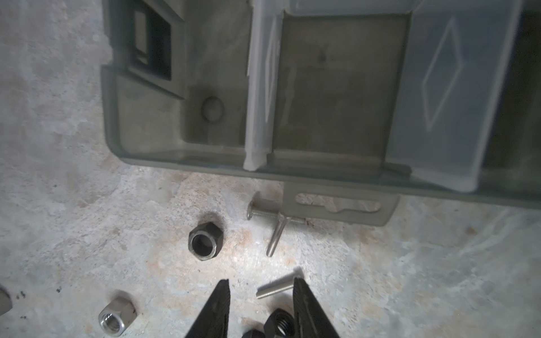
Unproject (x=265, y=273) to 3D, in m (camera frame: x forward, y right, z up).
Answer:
(0.136, 0.003, -0.062)

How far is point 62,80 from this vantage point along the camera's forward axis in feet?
0.453

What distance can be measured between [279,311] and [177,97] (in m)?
0.151

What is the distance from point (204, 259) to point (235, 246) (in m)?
0.022

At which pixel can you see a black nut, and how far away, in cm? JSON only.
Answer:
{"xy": [205, 241], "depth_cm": 13.0}

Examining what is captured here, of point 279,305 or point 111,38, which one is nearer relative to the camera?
point 111,38

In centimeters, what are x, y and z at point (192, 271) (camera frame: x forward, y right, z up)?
(14.7, -5.3, -6.5)

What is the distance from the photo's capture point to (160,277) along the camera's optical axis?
15.3 centimetres

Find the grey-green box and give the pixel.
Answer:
(175, 158)

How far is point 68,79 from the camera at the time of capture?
0.137 metres

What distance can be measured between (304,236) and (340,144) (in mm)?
59

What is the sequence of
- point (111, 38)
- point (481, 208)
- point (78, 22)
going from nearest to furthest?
point (111, 38)
point (481, 208)
point (78, 22)

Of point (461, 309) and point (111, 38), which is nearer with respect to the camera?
point (111, 38)

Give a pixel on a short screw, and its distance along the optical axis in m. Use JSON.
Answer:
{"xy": [261, 215], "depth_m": 0.125}

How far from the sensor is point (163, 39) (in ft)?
0.320

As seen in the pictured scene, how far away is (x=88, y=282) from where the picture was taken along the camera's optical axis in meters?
0.168

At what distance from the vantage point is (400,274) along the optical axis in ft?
0.392

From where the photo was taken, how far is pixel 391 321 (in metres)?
0.126

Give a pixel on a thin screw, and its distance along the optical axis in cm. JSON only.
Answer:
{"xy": [275, 289], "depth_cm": 13.2}

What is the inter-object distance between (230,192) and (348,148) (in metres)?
0.079

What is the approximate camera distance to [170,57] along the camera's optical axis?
10.4 cm
